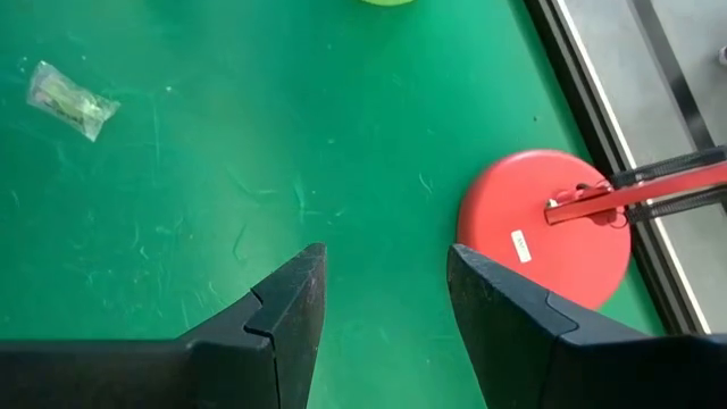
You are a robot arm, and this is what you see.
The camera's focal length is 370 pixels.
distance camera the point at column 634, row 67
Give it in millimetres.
1322 mm
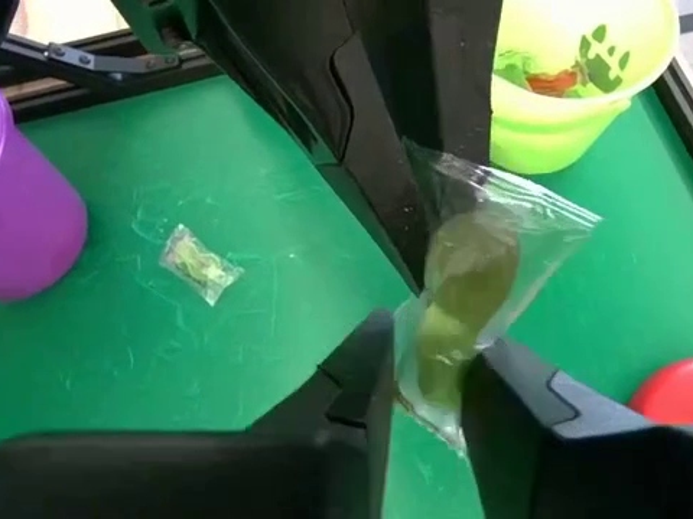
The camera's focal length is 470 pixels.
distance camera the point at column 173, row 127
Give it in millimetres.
472 mm
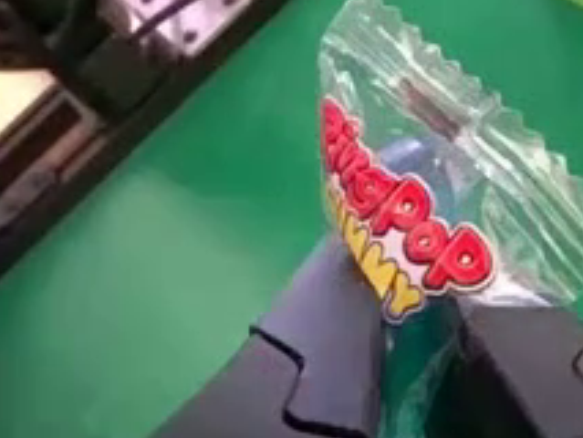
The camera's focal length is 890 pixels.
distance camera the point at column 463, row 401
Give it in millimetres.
81 mm
